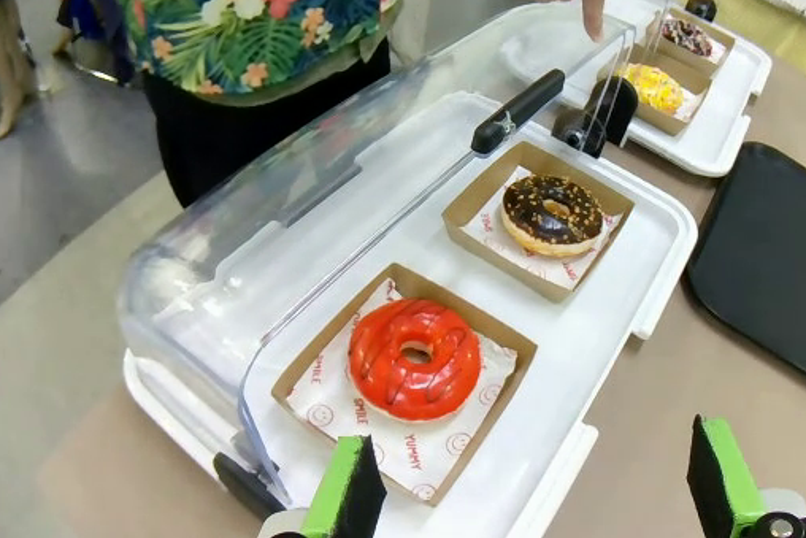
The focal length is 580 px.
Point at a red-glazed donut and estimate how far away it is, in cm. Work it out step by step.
Pixel: (414, 392)
Opposite edges: (349, 360), (479, 360)
Span in the image = 479 − 349 = 130 px
Real span ≈ 9.1 cm
Distance from the camera = focal length × real span ÷ span in the image = 580 × 9.1 ÷ 130 = 40.6 cm
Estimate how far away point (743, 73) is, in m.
0.852
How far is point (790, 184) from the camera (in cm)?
68.3
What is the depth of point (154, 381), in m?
0.353
